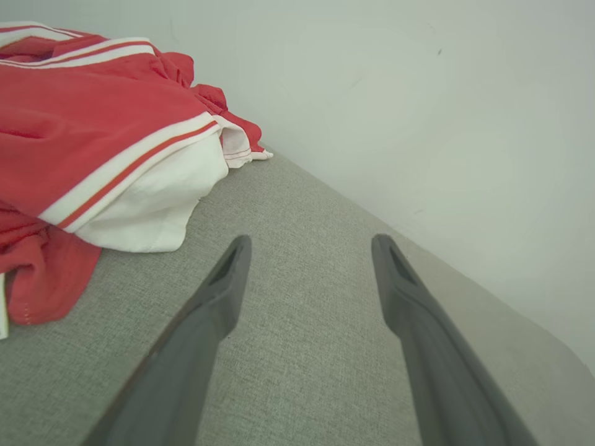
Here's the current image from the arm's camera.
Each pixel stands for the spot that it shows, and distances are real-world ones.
1. How far is pixel (549,427) away from pixel (269,92)?
0.638 metres
2. distance pixel (5,327) and pixel (110,127)
0.117 metres
3. Range to pixel (306,326)?
0.233 metres
4. From where this photo was taken, how far away is pixel (450,54)?
0.498 metres
5. Can you see whether pixel (269,92) or pixel (110,127) is farther from the camera?
Pixel (269,92)
6. Is the gap between the camera and pixel (537,308) smaller than 1 metre? Reply YES or NO.
YES
